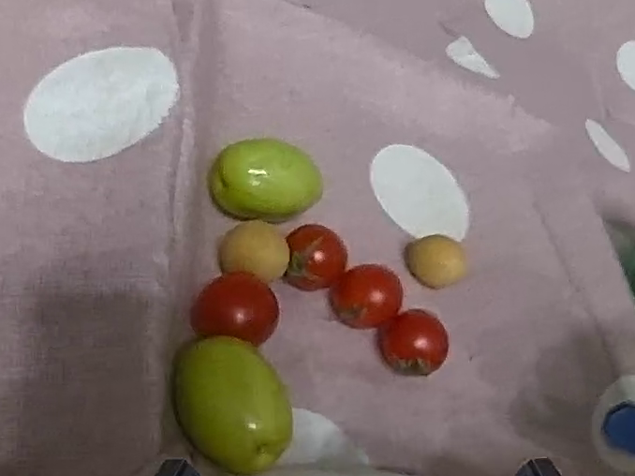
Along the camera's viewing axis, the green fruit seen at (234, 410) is 0.164 m out.
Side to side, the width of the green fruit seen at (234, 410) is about 0.034 m.
